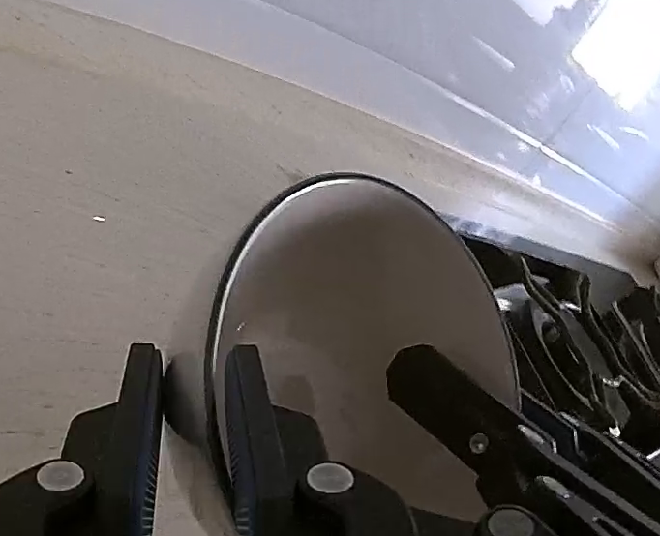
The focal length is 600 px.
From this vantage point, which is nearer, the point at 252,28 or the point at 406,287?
the point at 406,287

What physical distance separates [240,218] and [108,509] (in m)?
0.294

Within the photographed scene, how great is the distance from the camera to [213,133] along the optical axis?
15.96 inches

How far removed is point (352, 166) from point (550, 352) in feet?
0.751

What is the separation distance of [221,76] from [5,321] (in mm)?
282

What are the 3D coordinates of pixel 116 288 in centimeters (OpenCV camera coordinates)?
(-9.5, 1.0, 25.4)

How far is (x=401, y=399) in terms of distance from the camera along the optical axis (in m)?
0.149

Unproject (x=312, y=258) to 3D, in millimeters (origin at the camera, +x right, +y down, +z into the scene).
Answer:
(-4, -2, 147)

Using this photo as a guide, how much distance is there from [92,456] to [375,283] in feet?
0.311

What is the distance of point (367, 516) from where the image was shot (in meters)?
0.067

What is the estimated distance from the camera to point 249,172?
1.309 ft

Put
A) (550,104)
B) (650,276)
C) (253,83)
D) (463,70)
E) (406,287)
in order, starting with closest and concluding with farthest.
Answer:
(406,287), (253,83), (463,70), (550,104), (650,276)

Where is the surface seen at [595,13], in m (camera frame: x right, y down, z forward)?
(0.299, -0.254, 0.552)

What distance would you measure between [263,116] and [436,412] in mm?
373

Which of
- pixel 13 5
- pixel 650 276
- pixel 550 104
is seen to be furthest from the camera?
pixel 650 276

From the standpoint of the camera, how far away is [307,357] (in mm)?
151

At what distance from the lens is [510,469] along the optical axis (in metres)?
0.123

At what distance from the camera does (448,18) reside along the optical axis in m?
0.480

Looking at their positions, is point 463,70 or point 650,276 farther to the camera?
point 650,276

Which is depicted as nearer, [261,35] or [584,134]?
[261,35]

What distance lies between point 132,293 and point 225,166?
149 millimetres

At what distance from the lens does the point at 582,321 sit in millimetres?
464

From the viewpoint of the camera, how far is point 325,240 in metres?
0.146
